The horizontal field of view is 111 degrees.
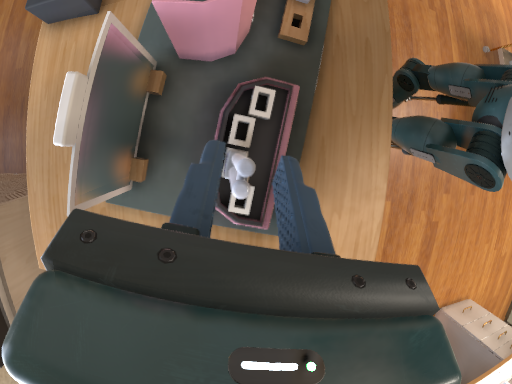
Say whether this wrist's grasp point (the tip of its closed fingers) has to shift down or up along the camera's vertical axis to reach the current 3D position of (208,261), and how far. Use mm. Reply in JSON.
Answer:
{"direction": "down", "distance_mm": 33}

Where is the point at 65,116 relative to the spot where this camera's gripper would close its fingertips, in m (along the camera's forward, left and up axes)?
(0.008, 0.143, 0.041)

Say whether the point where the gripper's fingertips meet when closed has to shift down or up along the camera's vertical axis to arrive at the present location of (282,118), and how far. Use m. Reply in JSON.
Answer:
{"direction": "up", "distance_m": 0.074}

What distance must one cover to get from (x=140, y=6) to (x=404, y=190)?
59.29 inches

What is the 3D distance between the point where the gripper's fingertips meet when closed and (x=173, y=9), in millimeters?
161

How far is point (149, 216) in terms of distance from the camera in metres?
0.37

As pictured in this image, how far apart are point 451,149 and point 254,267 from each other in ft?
2.01

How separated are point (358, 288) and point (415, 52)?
1.73 m

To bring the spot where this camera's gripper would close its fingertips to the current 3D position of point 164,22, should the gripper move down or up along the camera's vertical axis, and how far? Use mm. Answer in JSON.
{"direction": "up", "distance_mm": 149}

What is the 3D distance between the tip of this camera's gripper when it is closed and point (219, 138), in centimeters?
16.4

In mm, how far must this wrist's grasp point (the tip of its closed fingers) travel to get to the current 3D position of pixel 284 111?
188

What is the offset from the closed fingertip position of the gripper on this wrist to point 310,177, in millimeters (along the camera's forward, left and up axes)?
(236, -85, 5)

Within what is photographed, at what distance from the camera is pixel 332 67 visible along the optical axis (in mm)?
363

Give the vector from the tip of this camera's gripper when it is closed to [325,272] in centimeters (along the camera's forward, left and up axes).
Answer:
(-8.6, -2.2, -3.8)

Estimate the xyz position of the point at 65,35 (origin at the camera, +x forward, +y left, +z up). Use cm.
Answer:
(29.9, 31.3, 25.7)

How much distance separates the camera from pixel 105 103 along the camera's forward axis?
214mm

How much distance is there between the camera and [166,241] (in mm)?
61

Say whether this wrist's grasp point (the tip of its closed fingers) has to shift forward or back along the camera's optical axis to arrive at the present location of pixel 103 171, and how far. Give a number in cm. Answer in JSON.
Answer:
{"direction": "forward", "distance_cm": 9.3}

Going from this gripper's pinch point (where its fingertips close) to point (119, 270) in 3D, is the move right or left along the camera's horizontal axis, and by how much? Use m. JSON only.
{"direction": "left", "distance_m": 0.026}

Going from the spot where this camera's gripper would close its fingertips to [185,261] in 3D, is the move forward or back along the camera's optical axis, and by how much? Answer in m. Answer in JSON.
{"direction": "back", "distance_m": 0.094}
